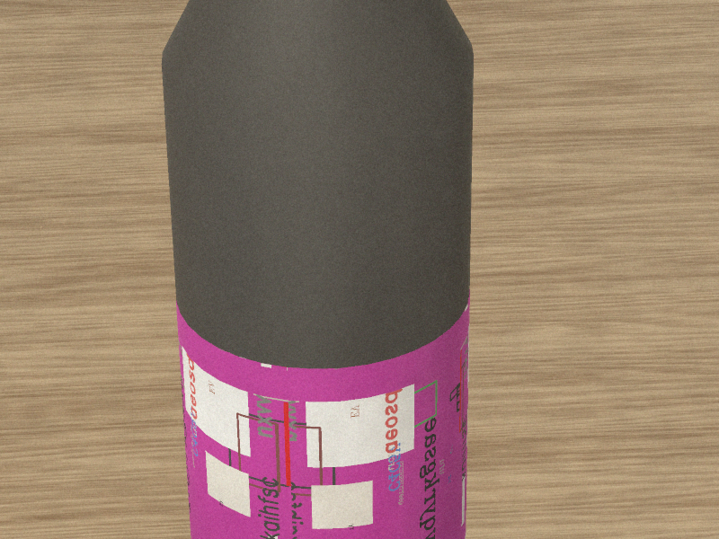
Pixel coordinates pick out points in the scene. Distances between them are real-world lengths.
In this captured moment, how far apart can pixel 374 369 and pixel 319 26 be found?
0.10m

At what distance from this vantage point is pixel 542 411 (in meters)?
2.38

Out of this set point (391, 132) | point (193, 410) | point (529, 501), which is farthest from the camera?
point (529, 501)

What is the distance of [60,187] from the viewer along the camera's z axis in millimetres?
2832

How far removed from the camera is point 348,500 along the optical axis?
2.118 feet

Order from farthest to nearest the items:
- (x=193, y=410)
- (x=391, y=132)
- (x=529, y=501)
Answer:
(x=529, y=501) > (x=193, y=410) > (x=391, y=132)

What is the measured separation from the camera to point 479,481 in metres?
2.27

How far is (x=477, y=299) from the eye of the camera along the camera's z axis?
258.3 cm

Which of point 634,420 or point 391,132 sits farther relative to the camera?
point 634,420

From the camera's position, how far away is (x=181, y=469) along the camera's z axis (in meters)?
2.30

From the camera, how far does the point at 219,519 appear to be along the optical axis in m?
0.67

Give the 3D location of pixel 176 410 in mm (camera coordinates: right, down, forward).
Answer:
(-199, 153, 2392)

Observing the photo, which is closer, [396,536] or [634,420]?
[396,536]

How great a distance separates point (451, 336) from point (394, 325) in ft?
0.09

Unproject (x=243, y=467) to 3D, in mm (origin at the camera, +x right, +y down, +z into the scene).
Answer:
(-34, 58, 647)

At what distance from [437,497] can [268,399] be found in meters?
0.07

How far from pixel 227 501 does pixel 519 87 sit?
8.025 feet

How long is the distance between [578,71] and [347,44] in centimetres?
255.9

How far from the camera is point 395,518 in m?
0.66

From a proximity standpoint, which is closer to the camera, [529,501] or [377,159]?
[377,159]

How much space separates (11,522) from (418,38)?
5.581 feet

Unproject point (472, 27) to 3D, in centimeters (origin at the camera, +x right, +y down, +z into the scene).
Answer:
(16.7, -35.8, 324.4)

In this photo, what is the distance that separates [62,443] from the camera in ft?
7.68
